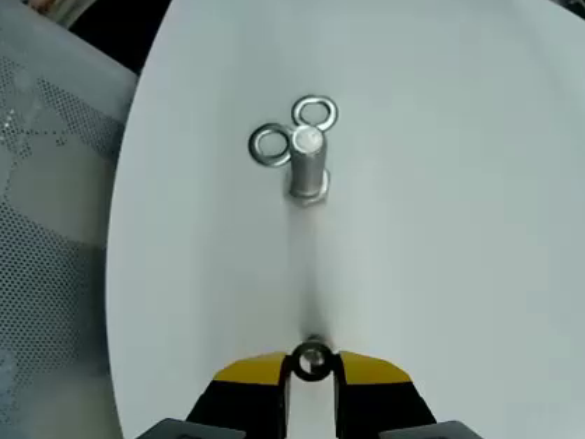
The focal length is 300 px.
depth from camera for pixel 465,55 Looks like 22.9 cm.
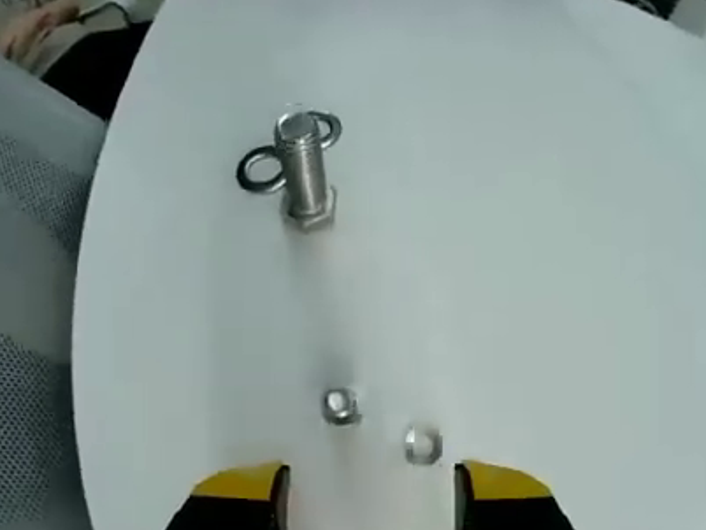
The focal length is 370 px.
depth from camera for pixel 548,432 Looks like 15.1 cm.
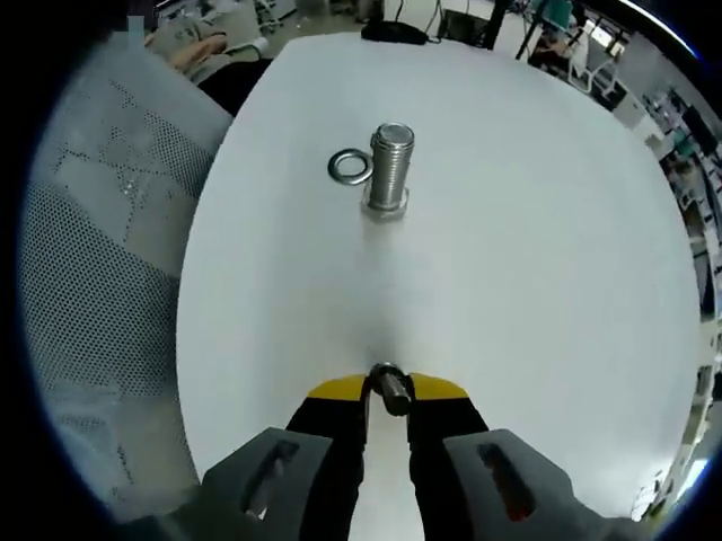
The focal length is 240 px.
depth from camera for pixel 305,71 Looks like 22.1 cm.
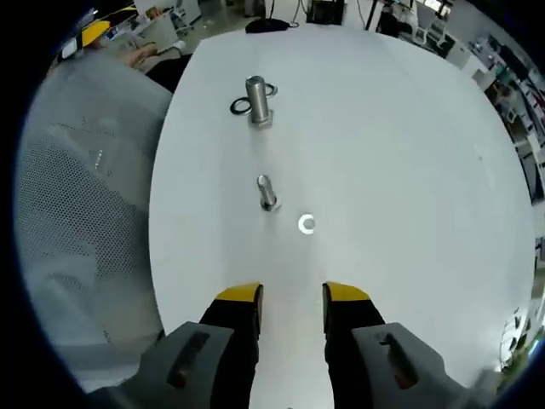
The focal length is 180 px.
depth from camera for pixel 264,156 Looks like 18.8 cm.
